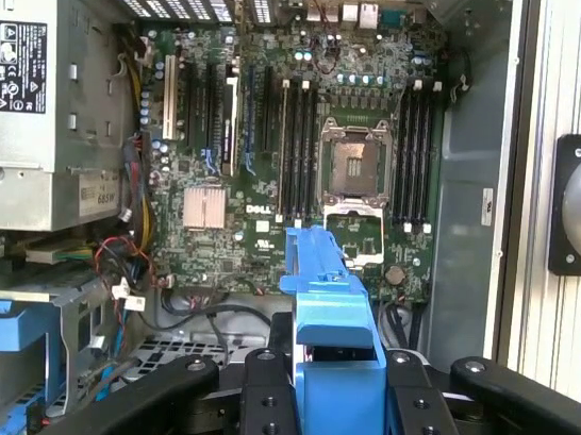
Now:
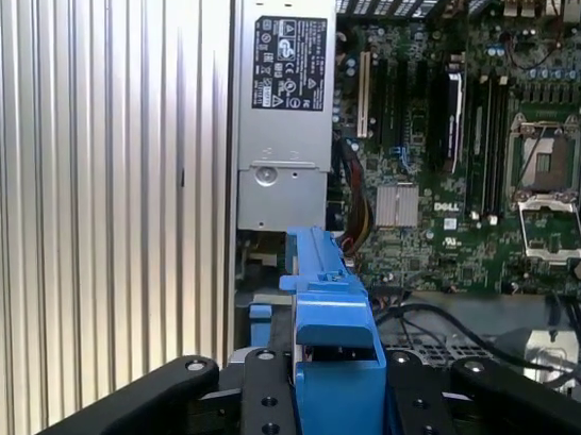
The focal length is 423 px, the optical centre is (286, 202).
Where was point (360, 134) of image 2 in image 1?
[165, 136]
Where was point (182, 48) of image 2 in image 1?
hidden
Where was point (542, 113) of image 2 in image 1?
[353, 117]
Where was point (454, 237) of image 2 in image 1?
[267, 240]
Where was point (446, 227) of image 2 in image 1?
[258, 229]
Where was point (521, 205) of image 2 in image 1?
[329, 209]
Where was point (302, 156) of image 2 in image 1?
[27, 157]
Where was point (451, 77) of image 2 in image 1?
[228, 81]
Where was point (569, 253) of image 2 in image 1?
[369, 258]
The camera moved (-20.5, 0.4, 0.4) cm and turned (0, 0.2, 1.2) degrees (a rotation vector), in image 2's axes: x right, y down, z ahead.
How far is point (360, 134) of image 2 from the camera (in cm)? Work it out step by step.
Match in image 1: (165, 136)
Lens distortion: small
Without the rotation = (165, 136) rotated by (0, -0.2, -1.2) degrees = (162, 138)
Parallax in x = 162 - 360 = -198 px
Pixels from centre = 162 - 286 = -124 px
Depth = (focal length · move right - pixels from centre · move ahead) / parallax = (423 · (-20.5) - (-124) · 0.4) / (-198) = (-8671.5 - (-49.6)) / (-198) = -8621.9 / (-198) = 43.5 cm
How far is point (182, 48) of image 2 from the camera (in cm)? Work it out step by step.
Match in image 1: hidden, so can't triangulate
Depth ≈ 47.0 cm
